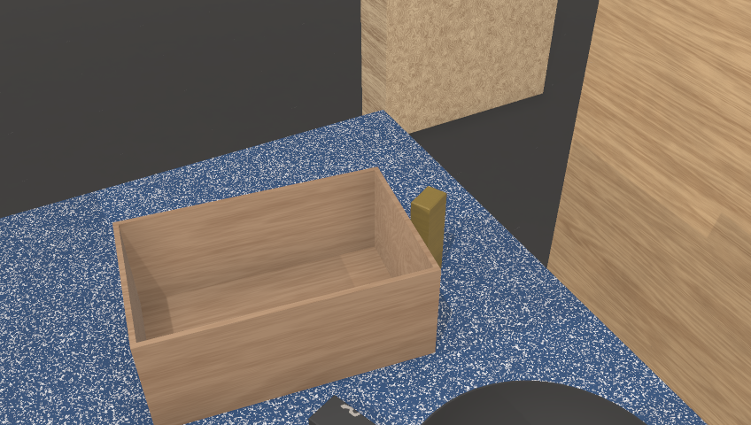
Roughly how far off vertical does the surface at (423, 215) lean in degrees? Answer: 0
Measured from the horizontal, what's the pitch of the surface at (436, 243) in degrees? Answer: 90
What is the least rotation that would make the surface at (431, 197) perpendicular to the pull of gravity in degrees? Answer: 0
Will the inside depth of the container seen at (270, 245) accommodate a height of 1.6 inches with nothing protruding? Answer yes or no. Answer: Yes
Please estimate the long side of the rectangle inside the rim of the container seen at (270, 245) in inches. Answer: 7.6
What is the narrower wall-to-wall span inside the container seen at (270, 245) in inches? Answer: 4.6
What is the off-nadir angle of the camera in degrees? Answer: 51
